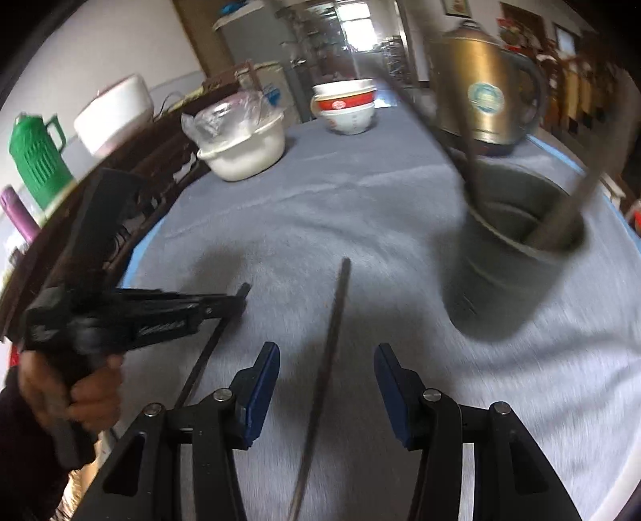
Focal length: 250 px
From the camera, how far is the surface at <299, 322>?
20.4 cm

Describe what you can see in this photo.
A table covered in a grey cloth holds a grey cup with long items standing in it, a gold-coloured jug with a dark handle, some bowls and a thin dark stick lying flat. Black gripper jaws reach in from the bottom edge, and a hand on the left holds another black gripper device. A green jug and a white container stand off to the left, with a cluttered room behind.

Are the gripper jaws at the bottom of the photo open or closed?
They are open, with a clear gap between the two jaws.

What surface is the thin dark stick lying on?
It is lying on a table covered with a grey cloth.

